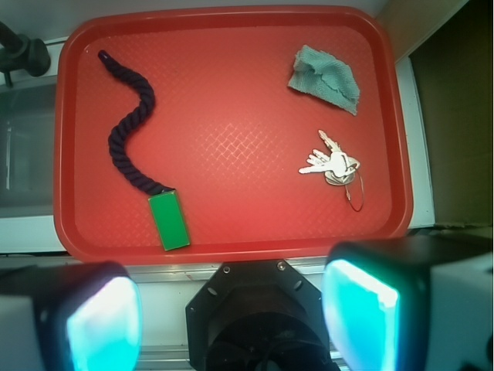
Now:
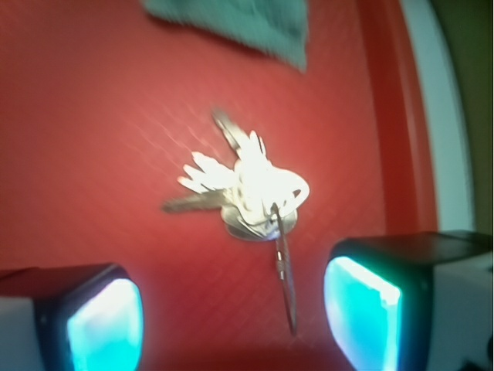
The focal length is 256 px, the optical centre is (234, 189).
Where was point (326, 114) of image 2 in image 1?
[365, 134]
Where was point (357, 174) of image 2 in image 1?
[378, 159]
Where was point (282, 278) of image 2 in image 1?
[347, 201]
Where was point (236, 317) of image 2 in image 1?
[329, 217]
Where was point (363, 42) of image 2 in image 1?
[380, 103]
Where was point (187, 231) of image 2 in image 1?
[309, 181]
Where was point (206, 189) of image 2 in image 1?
[318, 164]
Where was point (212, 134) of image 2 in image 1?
[318, 141]
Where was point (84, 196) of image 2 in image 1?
[266, 165]
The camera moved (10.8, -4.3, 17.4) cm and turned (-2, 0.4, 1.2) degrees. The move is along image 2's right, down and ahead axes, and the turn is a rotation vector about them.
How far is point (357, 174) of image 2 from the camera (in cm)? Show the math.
Match in image 1: (378, 159)
Lens distortion: small
Corrected for the turn = (378, 159) rotated by (2, -0.4, -1.2) degrees = (376, 147)
Parallax in y = 147 - 174 = -27 px
Pixels from centre = 147 - 189 = -42 px
Depth = (focal length · move down - pixels from centre · move ahead) / parallax = (256 · (-4.3) - (-42) · 17.4) / (-27) = (-1100.8 - (-730.8)) / (-27) = -370 / (-27) = 13.7 cm
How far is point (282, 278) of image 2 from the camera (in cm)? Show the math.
Match in image 1: (347, 201)
Lens distortion: small
Corrected for the turn = (347, 201) rotated by (2, -0.4, -1.2) degrees = (345, 190)
Parallax in y = 190 - 278 = -88 px
Pixels from centre = 190 - 189 = 1 px
Depth = (focal length · move down - pixels from centre · move ahead) / parallax = (256 · (-4.3) - 1 · 17.4) / (-88) = (-1100.8 - 17.4) / (-88) = -1118.2 / (-88) = 12.7 cm
